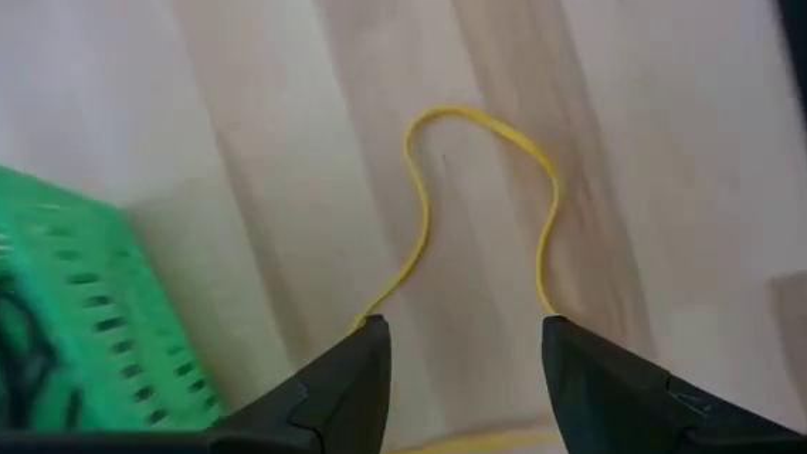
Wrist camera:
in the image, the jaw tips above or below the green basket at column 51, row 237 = below
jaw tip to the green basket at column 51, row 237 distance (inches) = 4
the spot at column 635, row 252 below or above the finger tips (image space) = above
